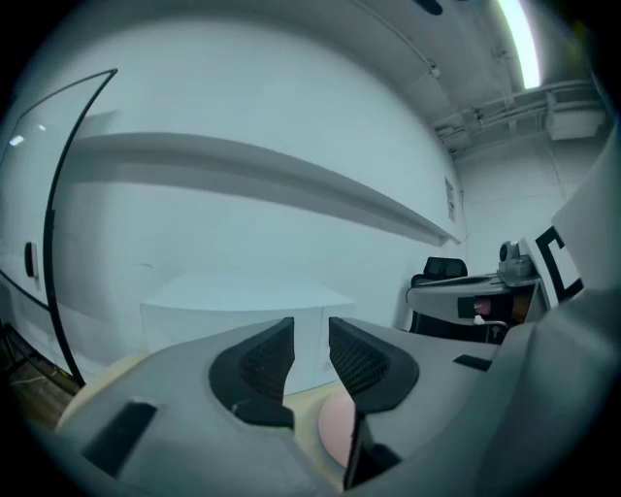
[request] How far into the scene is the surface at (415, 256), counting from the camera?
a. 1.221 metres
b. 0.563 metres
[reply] a.
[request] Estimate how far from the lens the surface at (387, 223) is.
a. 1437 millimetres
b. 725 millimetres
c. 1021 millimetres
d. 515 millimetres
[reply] c.
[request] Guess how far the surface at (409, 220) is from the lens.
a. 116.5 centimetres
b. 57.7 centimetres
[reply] a.
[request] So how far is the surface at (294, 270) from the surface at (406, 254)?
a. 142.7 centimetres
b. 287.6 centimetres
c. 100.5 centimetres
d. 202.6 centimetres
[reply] c.
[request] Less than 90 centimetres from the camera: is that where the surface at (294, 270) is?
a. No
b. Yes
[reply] b.
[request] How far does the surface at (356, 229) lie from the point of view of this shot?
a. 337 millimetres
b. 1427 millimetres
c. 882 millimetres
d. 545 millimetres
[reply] c.
